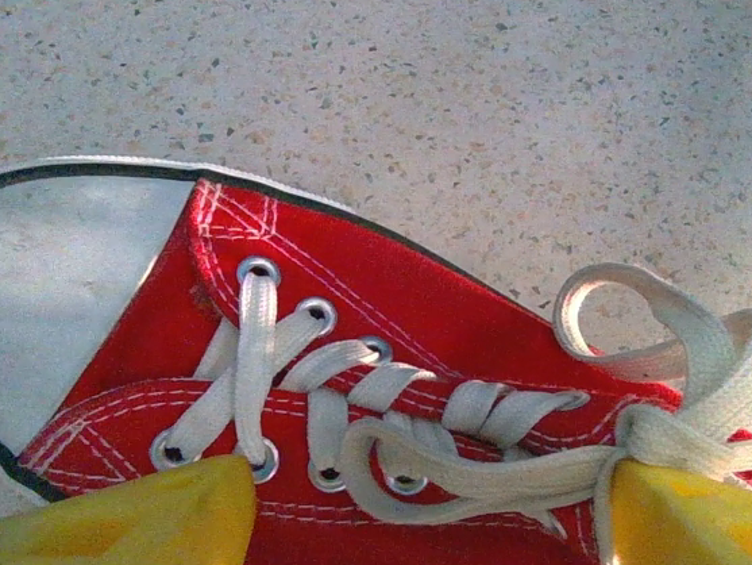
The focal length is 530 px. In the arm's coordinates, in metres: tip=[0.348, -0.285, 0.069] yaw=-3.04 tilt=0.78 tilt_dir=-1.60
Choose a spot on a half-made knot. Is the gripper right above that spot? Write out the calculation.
Half-made knot: pixel (664, 431)
Going straight down, the gripper lands at: (425, 487)
Error right in the image ≈ 0.036 m
Error up in the image ≈ 0.009 m
Image right, in the arm's axes = (cos(yaw), sin(yaw)) = (cos(-3.04), sin(-3.04)) = (-0.995, -0.101)
Image up, in the arm's axes = (-sin(yaw), cos(yaw)) = (0.101, -0.995)
Move = error right × image right + error up × image up = 0.036 × (-0.995, -0.101) + 0.009 × (0.101, -0.995) = (-0.035, -0.013) m
Target = tip + move = (0.348, -0.285) + (-0.035, -0.013) = (0.313, -0.298) m
Length of the move = √((-0.035)² + (-0.013)²) = 0.037 m
Lined up (within 0.02 m)? 0.037 ≥ 0.02, so no
